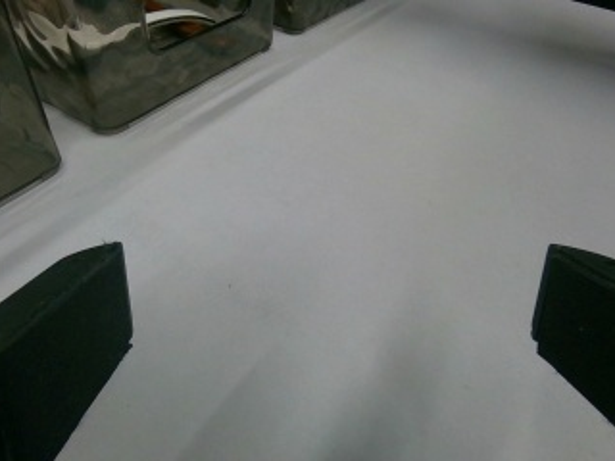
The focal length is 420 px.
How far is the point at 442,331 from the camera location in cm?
15.7

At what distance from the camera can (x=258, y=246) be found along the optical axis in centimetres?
17.3

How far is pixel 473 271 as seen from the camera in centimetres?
17.8

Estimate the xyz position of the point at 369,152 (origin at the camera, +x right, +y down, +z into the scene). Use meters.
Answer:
(0.033, -0.042, 0.226)

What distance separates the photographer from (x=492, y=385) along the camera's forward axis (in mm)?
145

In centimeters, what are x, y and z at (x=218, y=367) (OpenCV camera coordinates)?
(-2.9, 4.5, 13.6)

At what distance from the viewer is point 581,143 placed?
0.26m

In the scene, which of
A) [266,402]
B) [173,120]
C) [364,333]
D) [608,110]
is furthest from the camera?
[608,110]

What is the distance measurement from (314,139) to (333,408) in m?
0.14

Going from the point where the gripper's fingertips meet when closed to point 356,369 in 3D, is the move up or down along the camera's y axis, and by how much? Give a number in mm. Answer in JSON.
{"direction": "down", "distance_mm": 40}

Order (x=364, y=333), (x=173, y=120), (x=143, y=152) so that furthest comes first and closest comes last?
(x=173, y=120) → (x=143, y=152) → (x=364, y=333)

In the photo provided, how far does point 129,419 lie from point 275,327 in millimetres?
54

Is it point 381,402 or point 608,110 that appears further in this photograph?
point 608,110

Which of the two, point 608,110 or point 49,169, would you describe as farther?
point 608,110

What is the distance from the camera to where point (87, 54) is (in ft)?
0.59

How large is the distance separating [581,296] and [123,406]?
122 millimetres

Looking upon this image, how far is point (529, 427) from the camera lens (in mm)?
137

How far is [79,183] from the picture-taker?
0.18 metres

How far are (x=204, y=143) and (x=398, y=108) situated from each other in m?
0.12

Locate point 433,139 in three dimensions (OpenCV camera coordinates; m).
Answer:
(0.072, -0.053, 0.243)

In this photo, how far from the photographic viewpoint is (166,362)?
0.441 ft

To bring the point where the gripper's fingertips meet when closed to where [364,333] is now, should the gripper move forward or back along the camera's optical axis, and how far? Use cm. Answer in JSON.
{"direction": "forward", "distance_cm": 3.8}

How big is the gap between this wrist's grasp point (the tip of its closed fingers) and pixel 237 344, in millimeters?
52

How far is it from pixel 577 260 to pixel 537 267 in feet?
0.41

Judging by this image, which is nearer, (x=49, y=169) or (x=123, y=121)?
(x=49, y=169)

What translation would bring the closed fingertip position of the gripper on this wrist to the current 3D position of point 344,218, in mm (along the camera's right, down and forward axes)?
(11, -13, 76)

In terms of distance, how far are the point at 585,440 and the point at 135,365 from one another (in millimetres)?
147
